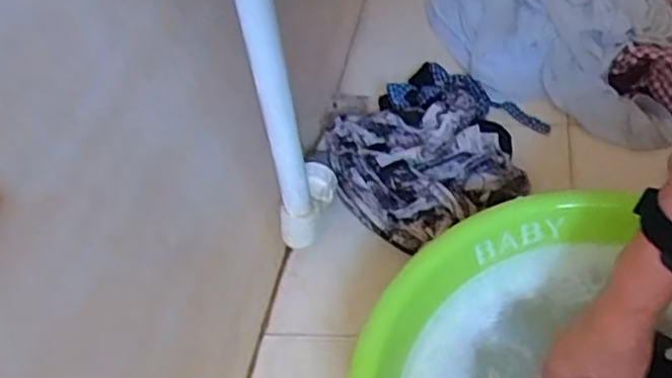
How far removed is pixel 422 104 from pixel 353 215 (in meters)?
0.145

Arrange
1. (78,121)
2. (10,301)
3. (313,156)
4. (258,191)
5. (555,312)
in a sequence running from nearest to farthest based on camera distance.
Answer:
(10,301)
(78,121)
(555,312)
(258,191)
(313,156)

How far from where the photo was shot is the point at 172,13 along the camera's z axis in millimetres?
511

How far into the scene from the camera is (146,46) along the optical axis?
0.488m

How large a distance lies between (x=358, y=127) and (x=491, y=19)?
29.9 cm

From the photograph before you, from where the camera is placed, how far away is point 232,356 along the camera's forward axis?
0.619m

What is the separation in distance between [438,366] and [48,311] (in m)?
0.275

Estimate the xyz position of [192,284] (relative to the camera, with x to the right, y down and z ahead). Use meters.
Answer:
(-0.105, 0.075, 0.546)

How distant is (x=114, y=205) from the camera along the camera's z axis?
0.461 m

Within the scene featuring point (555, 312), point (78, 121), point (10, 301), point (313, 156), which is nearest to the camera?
point (10, 301)

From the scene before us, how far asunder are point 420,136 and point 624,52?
279 mm

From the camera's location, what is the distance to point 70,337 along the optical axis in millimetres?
416

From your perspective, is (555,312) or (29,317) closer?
(29,317)

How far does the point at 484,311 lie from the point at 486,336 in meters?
0.022

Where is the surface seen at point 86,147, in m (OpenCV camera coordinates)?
(-0.142, -0.024, 0.436)

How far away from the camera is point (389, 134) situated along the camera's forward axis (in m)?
0.715

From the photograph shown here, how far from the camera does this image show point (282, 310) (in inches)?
26.05

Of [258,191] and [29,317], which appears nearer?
[29,317]

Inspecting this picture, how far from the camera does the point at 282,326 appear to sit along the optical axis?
0.648 meters

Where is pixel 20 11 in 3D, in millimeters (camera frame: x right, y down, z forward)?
(-162, -94, 402)

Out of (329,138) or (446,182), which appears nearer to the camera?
(446,182)

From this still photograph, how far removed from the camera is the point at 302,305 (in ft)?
2.172

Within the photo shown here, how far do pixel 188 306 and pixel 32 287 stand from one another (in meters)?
0.167
